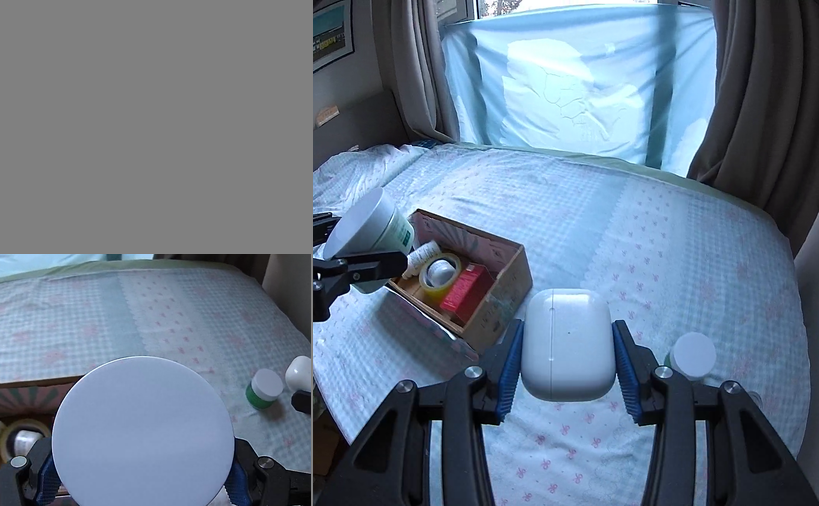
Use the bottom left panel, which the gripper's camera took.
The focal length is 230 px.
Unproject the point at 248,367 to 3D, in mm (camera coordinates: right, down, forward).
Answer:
(216, -27, 499)

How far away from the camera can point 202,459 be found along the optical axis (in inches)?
2.83

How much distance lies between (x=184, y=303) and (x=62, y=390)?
43.1cm

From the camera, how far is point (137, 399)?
75mm

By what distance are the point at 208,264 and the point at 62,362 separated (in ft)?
2.194

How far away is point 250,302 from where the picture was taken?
0.673 metres

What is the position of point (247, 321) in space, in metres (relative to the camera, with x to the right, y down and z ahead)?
(0.268, -0.165, 0.606)

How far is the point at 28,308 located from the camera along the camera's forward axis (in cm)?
53.5

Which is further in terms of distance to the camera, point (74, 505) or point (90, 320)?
point (90, 320)

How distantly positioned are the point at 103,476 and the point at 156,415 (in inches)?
1.03

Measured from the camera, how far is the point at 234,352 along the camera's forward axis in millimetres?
522

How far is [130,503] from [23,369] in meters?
0.448

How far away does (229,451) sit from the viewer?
75 millimetres

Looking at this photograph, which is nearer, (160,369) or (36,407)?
(160,369)

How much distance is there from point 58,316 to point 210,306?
1.376ft

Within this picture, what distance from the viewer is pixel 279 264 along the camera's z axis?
731 millimetres

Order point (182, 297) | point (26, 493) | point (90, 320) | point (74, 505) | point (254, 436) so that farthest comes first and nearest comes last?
1. point (182, 297)
2. point (90, 320)
3. point (254, 436)
4. point (74, 505)
5. point (26, 493)

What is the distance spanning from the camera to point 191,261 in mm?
767

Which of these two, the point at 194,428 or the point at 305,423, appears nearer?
the point at 194,428

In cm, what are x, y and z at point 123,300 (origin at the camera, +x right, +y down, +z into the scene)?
(-8.5, -21.4, 59.0)

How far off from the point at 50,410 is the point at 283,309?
0.880 m

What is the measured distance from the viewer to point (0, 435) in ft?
1.016

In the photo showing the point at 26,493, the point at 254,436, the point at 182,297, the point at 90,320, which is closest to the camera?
the point at 26,493
